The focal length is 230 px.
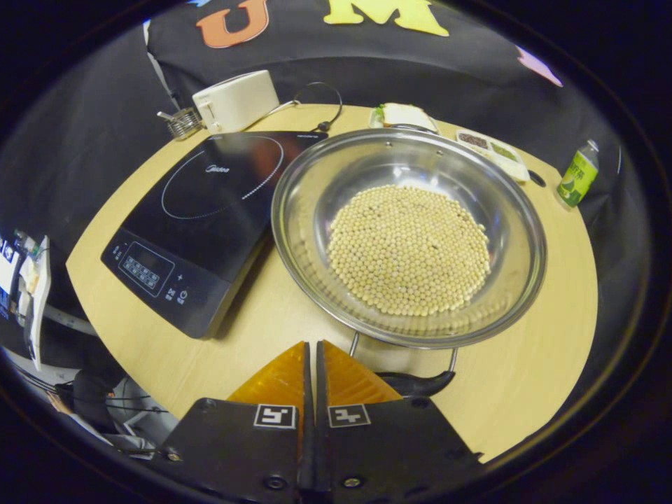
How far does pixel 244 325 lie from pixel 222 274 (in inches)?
2.61

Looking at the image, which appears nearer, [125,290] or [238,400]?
[238,400]

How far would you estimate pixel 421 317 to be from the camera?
18.3cm

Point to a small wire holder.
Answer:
(180, 122)

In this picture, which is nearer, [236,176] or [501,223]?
[501,223]

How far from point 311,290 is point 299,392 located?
8.0 centimetres

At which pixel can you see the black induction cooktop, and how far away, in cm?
(203, 217), 21.4 cm

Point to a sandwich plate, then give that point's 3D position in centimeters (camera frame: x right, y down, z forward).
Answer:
(402,115), at (14.8, -31.7, 37.4)

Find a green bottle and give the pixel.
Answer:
(574, 175)

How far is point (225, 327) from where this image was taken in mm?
199

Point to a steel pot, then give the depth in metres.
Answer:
(308,231), 0.218 metres

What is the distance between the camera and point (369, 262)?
217 mm

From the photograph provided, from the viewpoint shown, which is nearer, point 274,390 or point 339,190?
point 274,390

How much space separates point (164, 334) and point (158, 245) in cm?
11.9

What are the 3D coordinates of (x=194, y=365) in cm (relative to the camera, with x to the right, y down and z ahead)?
(-14.2, 13.3, 17.2)

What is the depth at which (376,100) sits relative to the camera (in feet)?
1.652

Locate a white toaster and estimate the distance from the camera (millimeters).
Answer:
[234,100], 352 millimeters

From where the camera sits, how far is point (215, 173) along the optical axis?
261 millimetres

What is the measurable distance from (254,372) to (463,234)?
272 mm

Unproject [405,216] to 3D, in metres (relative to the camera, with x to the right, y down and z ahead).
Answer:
(0.079, -0.045, 0.243)

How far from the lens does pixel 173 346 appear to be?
18.0 cm

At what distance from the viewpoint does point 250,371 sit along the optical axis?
175 millimetres

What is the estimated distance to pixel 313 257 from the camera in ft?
0.680
